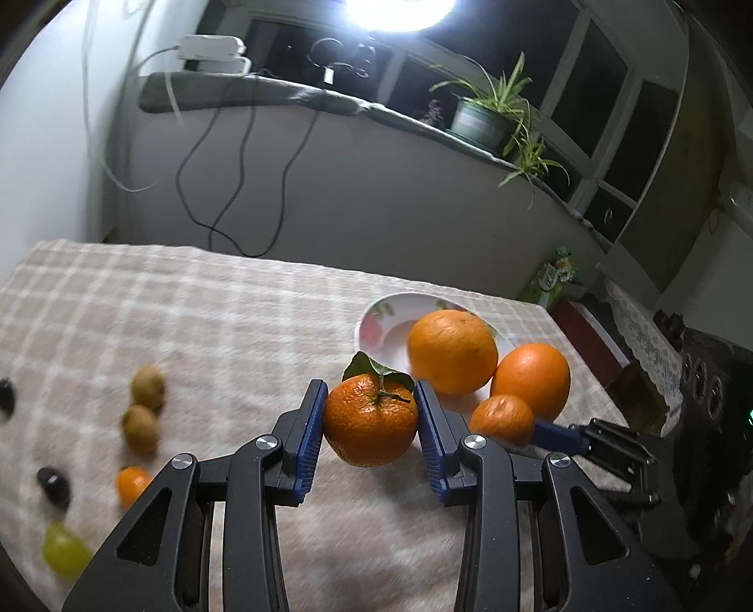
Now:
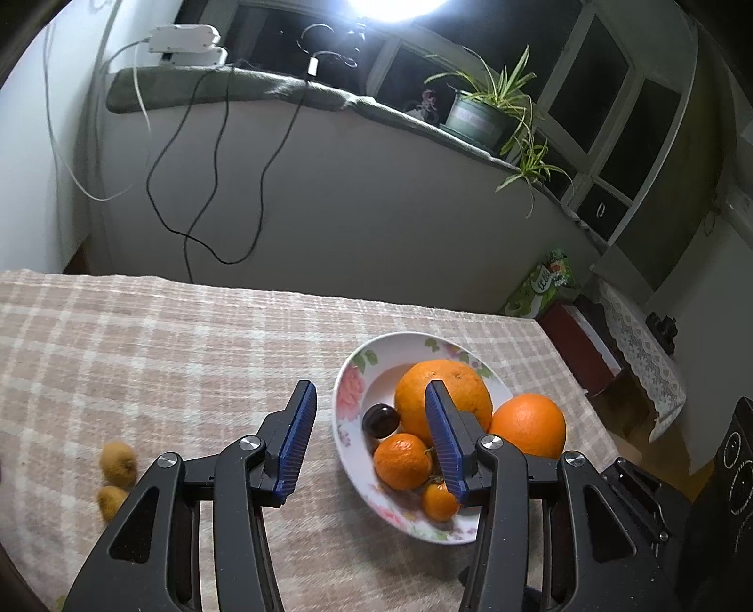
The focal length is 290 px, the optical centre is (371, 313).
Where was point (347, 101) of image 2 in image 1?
[360, 107]
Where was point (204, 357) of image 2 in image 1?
[237, 308]
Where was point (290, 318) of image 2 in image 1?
[314, 283]
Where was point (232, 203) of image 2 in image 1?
[256, 198]
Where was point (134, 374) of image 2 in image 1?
[171, 318]
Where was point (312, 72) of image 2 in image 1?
[328, 81]
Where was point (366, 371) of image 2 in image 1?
[384, 319]
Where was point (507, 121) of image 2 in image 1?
[507, 124]
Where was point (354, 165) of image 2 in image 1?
[368, 165]
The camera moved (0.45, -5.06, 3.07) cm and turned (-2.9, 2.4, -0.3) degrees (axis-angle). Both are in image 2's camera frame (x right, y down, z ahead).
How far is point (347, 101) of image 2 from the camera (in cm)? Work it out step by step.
Same point in image 1: (360, 107)
Lens distortion: too large to triangulate
Depth by eye ≈ 37.2 cm
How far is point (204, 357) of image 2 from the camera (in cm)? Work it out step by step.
Same point in image 1: (237, 308)
Lens distortion: too large to triangulate
Depth by eye ≈ 19.6 cm
